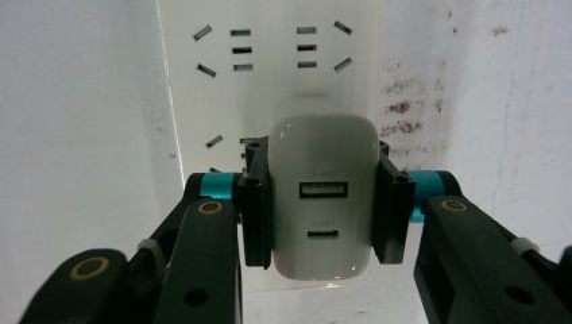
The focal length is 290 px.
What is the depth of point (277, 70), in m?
0.12
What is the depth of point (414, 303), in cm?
18.5
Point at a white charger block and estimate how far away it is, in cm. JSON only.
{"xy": [324, 145], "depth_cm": 8.5}
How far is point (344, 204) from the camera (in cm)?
9.0
